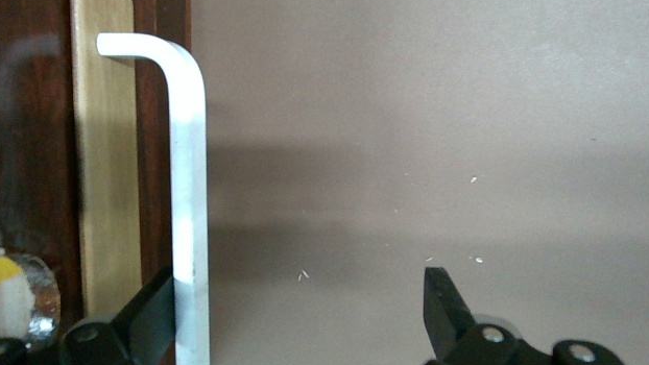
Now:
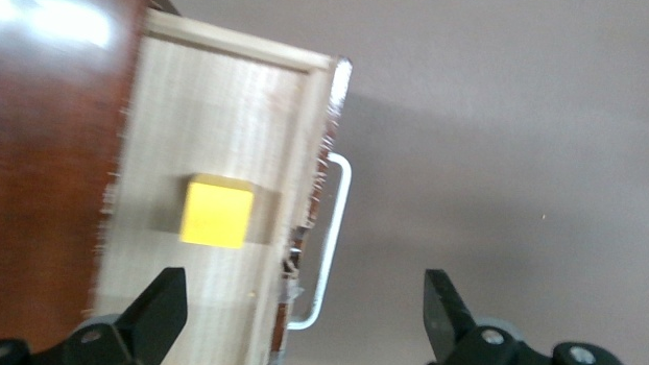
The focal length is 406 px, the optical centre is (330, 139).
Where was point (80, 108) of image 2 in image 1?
out of view
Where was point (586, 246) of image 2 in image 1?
out of view
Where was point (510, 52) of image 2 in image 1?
out of view
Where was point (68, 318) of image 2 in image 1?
out of view
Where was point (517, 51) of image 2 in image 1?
out of view
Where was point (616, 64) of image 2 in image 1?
out of view
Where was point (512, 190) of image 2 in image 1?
out of view
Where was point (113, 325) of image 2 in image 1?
on the gripper
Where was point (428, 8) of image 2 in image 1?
out of view
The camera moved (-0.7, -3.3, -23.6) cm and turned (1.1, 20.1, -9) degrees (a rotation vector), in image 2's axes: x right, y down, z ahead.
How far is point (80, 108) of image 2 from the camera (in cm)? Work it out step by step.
Match in image 1: out of view, so can't triangulate
Depth by eye ≈ 26.2 cm
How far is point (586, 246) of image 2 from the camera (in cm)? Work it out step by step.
Match in image 1: out of view, so can't triangulate
Depth by eye ≈ 58.8 cm
